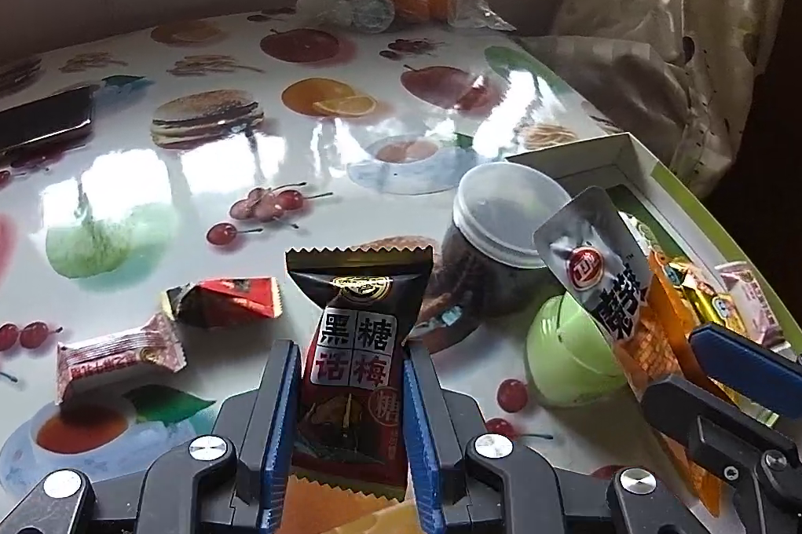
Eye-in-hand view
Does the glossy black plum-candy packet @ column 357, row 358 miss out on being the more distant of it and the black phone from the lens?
yes
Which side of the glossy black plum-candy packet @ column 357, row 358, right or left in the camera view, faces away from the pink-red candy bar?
right
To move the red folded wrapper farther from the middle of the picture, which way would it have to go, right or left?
left
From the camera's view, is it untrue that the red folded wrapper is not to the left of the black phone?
no
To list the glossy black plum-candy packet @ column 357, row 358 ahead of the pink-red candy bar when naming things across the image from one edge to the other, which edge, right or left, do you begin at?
right
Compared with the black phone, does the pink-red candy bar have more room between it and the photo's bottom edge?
no
